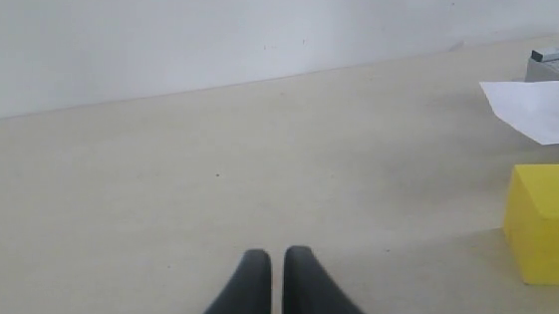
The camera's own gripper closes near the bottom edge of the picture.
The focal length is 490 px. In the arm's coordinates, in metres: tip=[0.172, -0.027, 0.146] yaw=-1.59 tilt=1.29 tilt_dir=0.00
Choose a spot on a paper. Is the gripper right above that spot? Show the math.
Paper: at (548, 108)
Spot straight below the gripper: below the image
Gap right in the image: about 0.241 m
Gap up in the image: about 0.329 m
Image right, in the arm's axes = (cos(yaw), sin(yaw)) = (cos(-1.59), sin(-1.59)) = (-0.019, -1.000)
Image up, in the arm's axes = (-sin(yaw), cos(yaw)) = (1.000, -0.019)
Move = gap right * image right + gap up * image up = 0.241 * (-0.019, -1.000) + 0.329 * (1.000, -0.019) = (0.324, -0.247) m
Goal = tip + move = (0.172, -0.027) + (0.324, -0.247) = (0.496, -0.274) m
Distance to move = sqrt(0.324^2 + (-0.247)^2) = 0.407 m
Lined up (within 0.02 m)? 0.407 >= 0.02, so no
